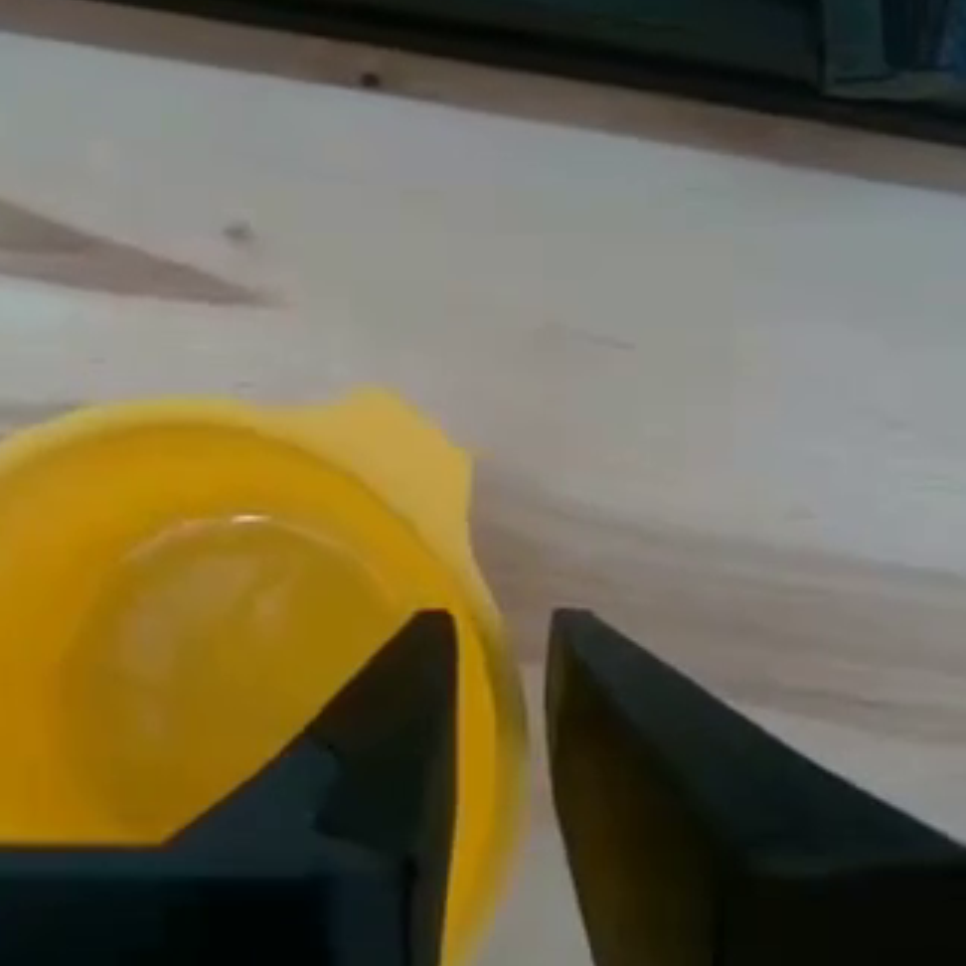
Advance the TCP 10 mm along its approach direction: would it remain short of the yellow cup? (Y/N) Y
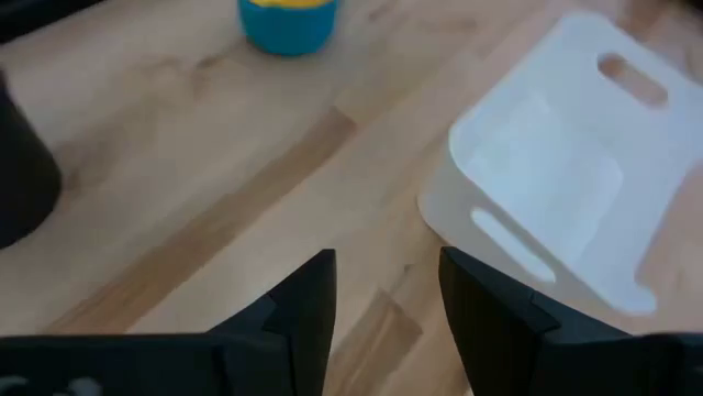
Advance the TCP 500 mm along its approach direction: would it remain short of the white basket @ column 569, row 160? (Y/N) N
